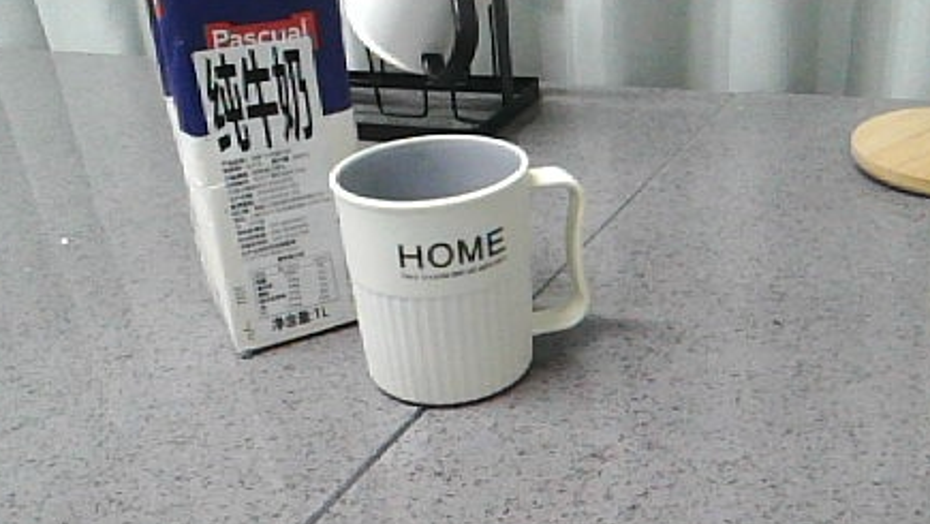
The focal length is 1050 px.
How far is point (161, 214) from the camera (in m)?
0.688
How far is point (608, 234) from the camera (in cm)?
60.3
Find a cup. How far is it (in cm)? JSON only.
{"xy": [447, 274], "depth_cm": 42.0}
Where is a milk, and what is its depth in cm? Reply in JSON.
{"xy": [249, 116], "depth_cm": 45.2}
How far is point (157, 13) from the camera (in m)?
0.423
